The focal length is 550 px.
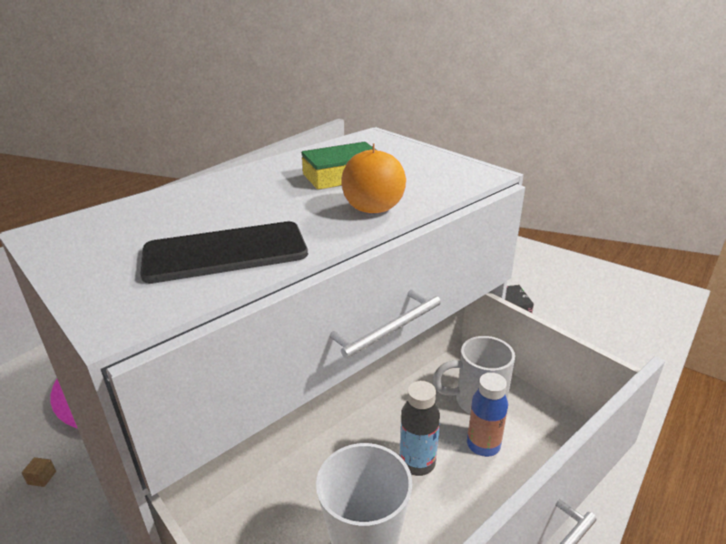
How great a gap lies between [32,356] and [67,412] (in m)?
0.219

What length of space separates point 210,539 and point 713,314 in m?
2.015

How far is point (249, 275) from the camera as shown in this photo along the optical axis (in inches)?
19.21

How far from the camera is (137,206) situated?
0.616 metres

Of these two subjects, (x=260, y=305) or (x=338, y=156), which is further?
(x=338, y=156)

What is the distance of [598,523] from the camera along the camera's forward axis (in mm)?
757

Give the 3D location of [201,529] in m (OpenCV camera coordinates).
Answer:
(-0.175, 0.277, 0.590)

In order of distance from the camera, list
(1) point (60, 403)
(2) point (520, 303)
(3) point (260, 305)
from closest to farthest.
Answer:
(3) point (260, 305)
(1) point (60, 403)
(2) point (520, 303)

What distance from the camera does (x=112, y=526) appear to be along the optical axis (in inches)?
30.03

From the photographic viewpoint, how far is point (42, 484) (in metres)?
0.815

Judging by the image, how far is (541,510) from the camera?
50.9cm

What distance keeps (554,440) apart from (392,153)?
430 mm

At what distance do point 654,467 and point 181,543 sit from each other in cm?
172.6

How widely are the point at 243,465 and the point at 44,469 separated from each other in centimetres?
39.7

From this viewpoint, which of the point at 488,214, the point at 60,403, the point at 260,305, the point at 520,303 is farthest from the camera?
the point at 520,303

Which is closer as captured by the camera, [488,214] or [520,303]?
[488,214]

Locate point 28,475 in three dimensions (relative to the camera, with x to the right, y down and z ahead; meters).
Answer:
(-0.494, 0.301, 0.808)

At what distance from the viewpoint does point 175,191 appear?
650mm

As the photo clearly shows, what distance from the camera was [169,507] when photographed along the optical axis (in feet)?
1.869

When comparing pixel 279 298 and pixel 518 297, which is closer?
pixel 279 298

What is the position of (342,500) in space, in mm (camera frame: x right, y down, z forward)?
(-21, 236, 563)

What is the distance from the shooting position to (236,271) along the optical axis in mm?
494

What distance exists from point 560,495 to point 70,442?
0.761 m
